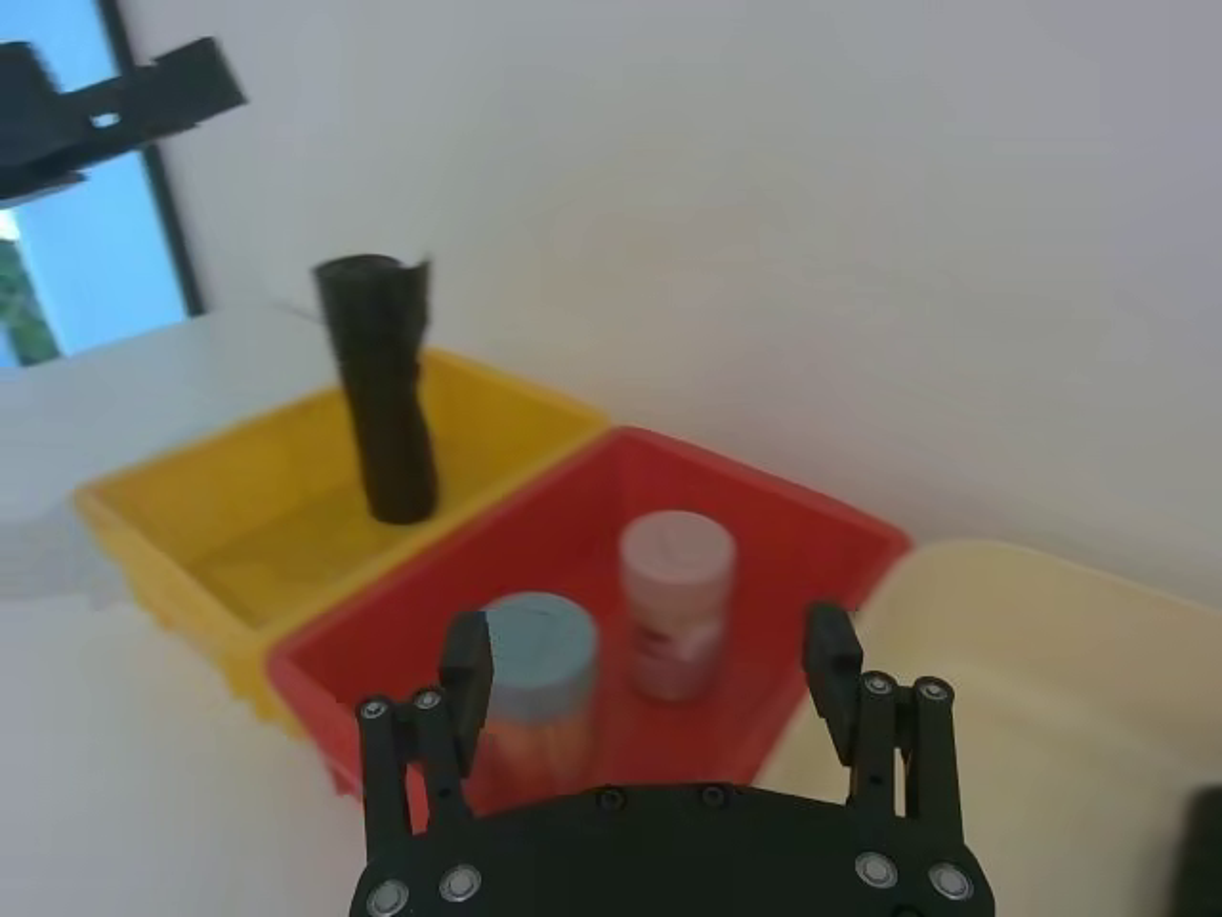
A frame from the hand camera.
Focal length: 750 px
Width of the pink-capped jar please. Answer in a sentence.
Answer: That'd be about 1.6 inches.
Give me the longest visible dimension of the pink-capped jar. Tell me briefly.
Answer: Somewhere around 3.4 inches.
